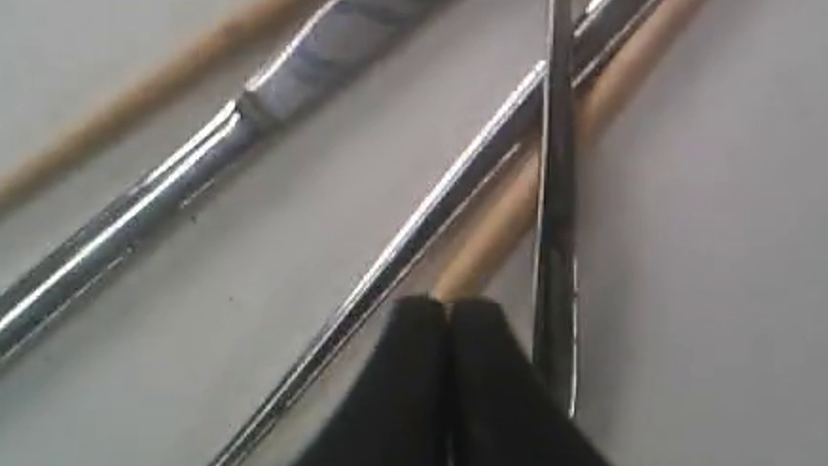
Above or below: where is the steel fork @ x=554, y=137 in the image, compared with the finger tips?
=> Above
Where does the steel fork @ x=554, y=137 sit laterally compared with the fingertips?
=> Right: 0.026 m
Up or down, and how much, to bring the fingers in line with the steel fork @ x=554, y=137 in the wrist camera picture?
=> Up: 0.011 m
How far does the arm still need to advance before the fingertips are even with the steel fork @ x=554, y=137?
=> 0.087 m
